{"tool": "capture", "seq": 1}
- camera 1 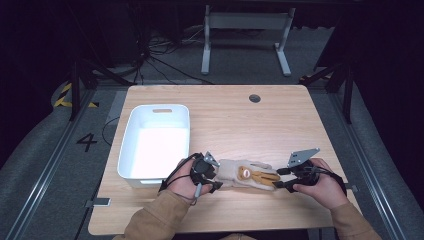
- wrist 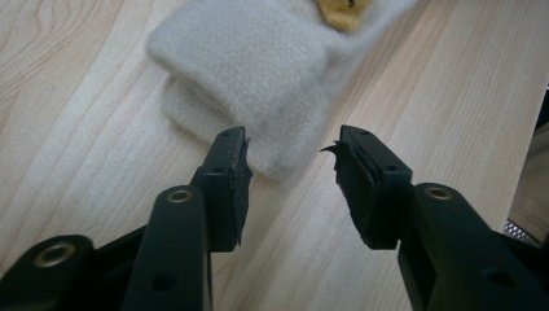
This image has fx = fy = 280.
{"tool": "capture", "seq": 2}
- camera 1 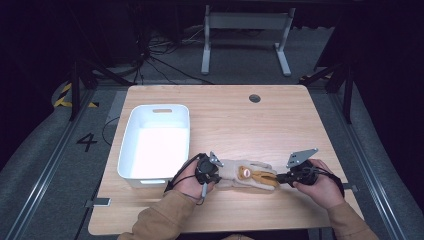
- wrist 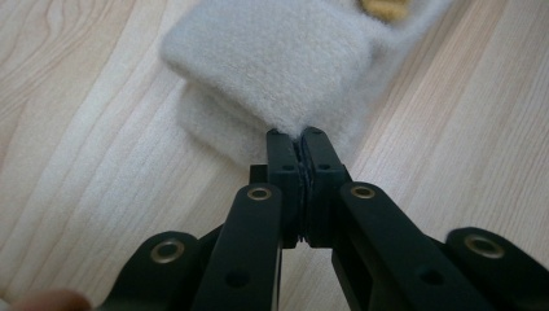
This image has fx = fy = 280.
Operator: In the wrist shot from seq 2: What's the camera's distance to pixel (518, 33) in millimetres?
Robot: 163 mm
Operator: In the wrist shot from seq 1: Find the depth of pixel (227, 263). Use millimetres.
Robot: 134 mm
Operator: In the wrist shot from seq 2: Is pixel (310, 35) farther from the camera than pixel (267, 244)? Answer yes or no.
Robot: Yes
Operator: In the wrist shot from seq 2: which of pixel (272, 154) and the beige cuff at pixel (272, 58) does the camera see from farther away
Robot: The beige cuff at pixel (272, 58)
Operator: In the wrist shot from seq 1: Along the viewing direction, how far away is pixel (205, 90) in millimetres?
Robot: 129 mm
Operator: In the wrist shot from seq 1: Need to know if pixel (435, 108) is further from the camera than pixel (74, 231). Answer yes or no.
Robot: Yes
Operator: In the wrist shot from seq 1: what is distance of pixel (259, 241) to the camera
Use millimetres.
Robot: 139 mm
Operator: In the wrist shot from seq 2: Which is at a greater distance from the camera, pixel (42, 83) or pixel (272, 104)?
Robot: Pixel (42, 83)
